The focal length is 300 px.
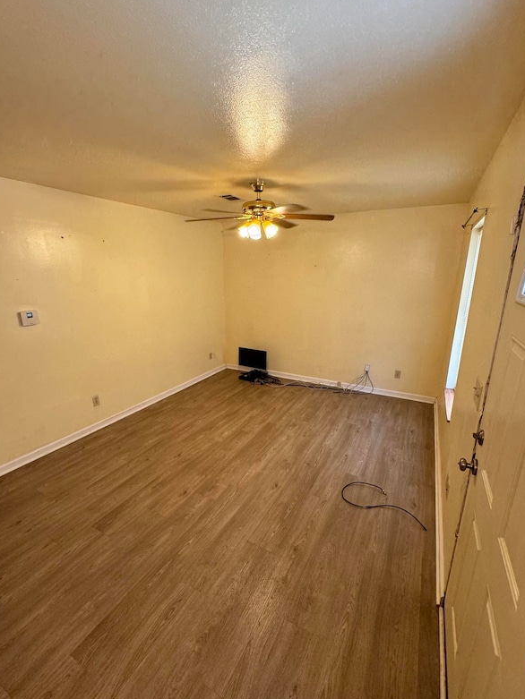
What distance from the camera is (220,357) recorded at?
5.22 m

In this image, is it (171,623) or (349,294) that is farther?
(349,294)

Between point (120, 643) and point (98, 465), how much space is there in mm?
1563

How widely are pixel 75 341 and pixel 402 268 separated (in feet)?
12.7

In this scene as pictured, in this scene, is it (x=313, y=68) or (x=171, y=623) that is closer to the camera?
(x=313, y=68)

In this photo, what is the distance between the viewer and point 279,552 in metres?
1.84

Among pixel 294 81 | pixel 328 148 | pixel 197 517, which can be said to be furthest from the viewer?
pixel 197 517

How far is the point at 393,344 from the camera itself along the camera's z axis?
403 cm

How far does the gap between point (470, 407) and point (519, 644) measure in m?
1.15

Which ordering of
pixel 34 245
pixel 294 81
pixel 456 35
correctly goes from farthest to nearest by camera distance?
1. pixel 34 245
2. pixel 294 81
3. pixel 456 35

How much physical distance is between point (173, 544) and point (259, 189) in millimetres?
2688

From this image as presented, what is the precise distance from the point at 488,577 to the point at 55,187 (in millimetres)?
3723

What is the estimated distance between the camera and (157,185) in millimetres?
2588

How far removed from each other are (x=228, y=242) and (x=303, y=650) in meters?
4.68

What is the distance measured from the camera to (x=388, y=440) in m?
3.09

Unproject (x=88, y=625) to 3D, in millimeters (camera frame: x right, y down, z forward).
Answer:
(-867, 1375, 1452)

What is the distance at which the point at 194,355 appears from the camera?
4596 millimetres

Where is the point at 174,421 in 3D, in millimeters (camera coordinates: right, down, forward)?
(-1032, 854, 3459)

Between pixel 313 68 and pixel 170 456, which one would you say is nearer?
pixel 313 68

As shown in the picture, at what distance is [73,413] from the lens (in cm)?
304

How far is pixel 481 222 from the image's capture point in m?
2.22

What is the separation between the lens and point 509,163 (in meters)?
1.44

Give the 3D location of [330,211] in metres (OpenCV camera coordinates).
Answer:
(0.86, -1.75, 3.80)
